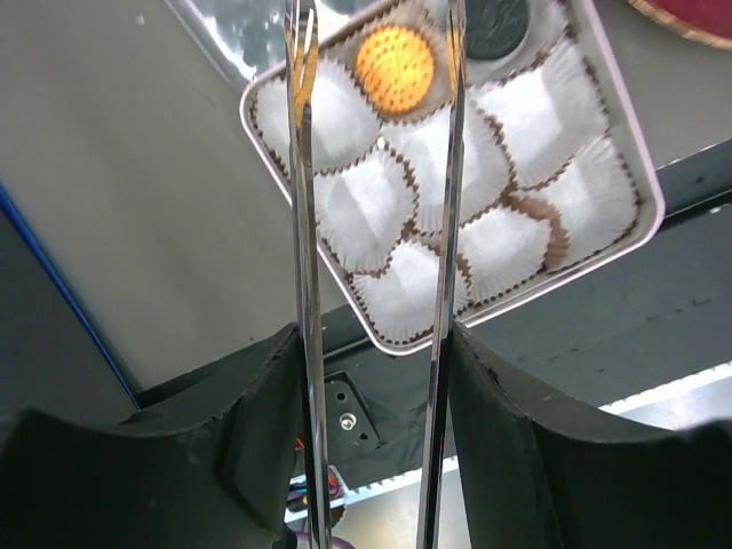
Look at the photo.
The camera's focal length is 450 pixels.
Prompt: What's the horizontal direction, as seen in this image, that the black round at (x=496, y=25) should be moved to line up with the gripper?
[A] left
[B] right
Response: [A] left

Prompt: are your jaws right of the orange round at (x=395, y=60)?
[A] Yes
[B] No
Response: [B] No

